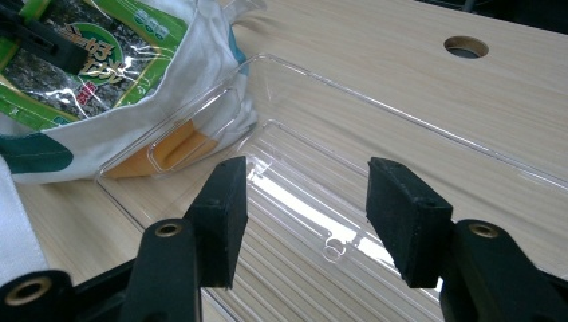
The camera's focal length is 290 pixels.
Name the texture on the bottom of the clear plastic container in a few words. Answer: Parallel raised ridges
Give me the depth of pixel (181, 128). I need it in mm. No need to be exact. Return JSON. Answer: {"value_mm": 220}
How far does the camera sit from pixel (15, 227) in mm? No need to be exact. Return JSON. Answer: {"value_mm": 185}
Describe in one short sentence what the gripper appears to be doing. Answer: It seems to be moving over a clear plastic tray, perhaps to pack or unpack items from the bag beside it.
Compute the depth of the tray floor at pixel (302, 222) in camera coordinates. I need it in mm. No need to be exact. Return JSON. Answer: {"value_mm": 230}
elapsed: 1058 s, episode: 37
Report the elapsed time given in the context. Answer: 1058 s
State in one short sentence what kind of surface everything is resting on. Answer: Everything rests on a light wood-grain tabletop with a round hole in it.
